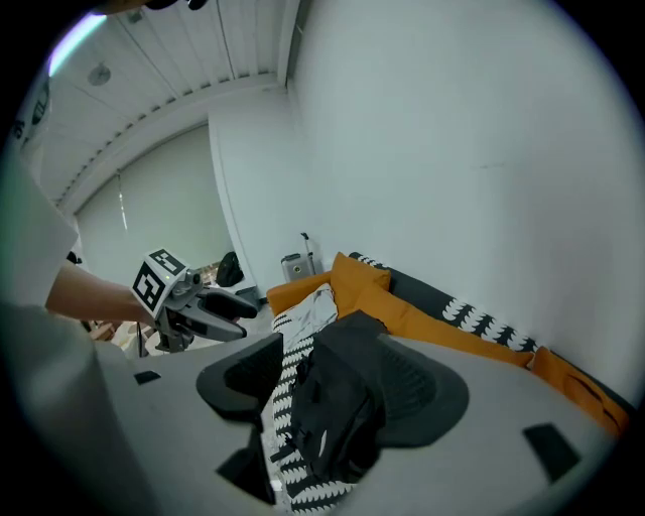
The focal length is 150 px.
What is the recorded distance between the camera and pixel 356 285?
2.223 ft

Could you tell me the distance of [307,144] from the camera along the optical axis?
1.433 m

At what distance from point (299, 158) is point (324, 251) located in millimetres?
1255

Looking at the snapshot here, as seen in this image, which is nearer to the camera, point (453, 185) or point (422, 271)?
point (453, 185)

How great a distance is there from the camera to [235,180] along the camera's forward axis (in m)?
1.668

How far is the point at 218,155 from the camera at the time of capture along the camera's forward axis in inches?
60.37

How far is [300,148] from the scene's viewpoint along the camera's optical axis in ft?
5.586

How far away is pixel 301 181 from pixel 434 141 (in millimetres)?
1745

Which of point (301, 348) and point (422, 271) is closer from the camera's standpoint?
point (422, 271)

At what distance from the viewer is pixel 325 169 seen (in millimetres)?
1224

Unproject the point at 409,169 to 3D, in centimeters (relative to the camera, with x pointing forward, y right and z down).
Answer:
(48.4, 32.4, -33.1)

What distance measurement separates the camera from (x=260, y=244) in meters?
1.922

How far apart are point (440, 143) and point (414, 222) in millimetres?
295

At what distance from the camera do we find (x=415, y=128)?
38.4cm

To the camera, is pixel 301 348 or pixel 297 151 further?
pixel 297 151

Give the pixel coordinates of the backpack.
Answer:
(339, 424)

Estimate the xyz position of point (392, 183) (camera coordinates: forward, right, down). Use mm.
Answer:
(597, 301, -322)

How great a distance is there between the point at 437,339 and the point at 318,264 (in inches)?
71.12
